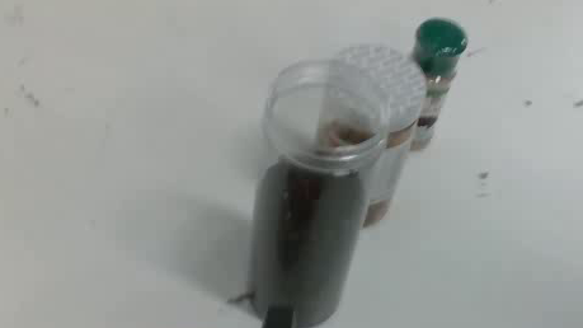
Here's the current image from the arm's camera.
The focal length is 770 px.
Imagine wiping the image blank with a sideways stroke beginning at the left border. Does the spice jar @ (399,78) vanish ahead of the centre point?
[a] no [b] yes
a

Treating the picture as a map oriented with south at the top, which is further south: the spice jar @ (399,78) or the tall jar @ (304,137)?
[a] the spice jar [b] the tall jar
a

To have a horizontal scan of the image reach the spice jar @ (399,78) only after the tall jar @ (304,137), should it begin at the left or right edge?
[a] left [b] right
a

